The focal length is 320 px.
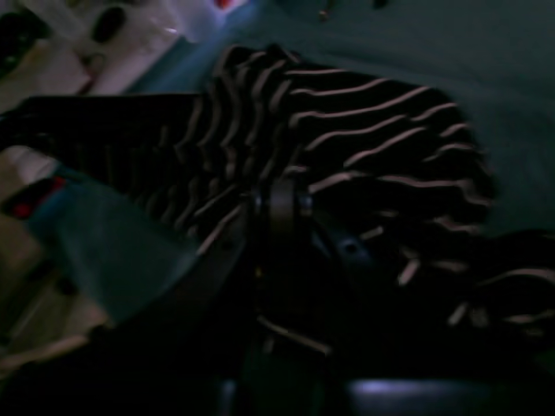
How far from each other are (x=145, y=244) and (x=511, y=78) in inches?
15.64

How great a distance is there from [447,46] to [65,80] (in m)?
0.722

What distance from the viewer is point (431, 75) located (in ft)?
0.981

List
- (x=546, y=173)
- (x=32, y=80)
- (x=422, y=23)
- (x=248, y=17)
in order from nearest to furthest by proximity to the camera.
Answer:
(x=546, y=173) → (x=422, y=23) → (x=248, y=17) → (x=32, y=80)

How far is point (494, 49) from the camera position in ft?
0.931

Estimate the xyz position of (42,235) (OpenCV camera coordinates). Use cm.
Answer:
(-32.3, 3.8, 44.6)

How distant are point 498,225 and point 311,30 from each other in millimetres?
315

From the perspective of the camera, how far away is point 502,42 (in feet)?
0.933

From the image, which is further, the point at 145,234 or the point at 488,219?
the point at 145,234

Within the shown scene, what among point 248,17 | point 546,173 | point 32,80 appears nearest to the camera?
point 546,173

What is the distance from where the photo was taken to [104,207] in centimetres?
41.7

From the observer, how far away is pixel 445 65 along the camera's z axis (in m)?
0.297

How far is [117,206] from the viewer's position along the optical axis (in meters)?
0.406

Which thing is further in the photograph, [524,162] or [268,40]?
[268,40]

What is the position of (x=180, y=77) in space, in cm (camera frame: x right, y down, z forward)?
(-15.0, -20.3, 49.8)

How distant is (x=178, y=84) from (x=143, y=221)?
237 mm

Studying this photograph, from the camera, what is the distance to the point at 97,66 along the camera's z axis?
638 mm

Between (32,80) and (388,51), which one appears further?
(32,80)

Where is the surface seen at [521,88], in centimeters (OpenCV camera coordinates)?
(20.7, -10.2, 25.9)

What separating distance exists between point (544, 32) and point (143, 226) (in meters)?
0.447

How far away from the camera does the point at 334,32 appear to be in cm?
37.9

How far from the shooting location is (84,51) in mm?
698

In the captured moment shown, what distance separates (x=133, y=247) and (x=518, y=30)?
1.477ft
